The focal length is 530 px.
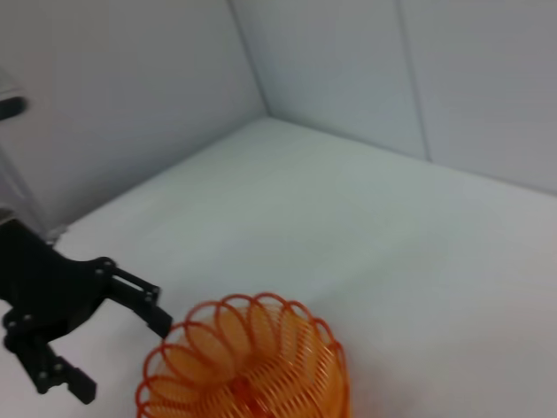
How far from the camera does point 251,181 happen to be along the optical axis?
70.7cm

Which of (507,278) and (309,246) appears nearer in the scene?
(507,278)

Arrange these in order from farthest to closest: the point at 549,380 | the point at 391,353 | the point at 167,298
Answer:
the point at 167,298, the point at 391,353, the point at 549,380

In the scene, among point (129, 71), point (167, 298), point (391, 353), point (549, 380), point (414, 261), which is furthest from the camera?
point (129, 71)

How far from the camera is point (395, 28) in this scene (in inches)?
20.93

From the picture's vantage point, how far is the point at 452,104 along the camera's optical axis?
1.695 feet

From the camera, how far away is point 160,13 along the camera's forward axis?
0.783m

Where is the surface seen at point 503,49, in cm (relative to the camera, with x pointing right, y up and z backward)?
(18.2, 12.9, -43.6)

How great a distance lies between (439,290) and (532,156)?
0.497 ft

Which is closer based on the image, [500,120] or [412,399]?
[412,399]

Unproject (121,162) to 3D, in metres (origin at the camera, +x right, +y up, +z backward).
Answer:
(-0.238, 0.071, -0.822)

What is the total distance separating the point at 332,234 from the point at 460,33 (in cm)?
21.8

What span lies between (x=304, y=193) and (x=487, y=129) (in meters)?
0.219

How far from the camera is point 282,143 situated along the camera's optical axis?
2.559 ft

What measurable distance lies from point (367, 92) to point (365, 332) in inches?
12.39

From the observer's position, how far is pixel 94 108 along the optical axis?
2.558ft

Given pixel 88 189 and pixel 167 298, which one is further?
pixel 88 189

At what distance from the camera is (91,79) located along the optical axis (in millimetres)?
767

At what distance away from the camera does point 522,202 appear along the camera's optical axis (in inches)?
18.79

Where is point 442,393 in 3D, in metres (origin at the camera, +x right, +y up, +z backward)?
(0.105, -0.118, -0.345)

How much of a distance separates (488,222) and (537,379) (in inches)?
6.77

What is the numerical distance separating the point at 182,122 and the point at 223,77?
0.097m

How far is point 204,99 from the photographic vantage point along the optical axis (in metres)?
0.849
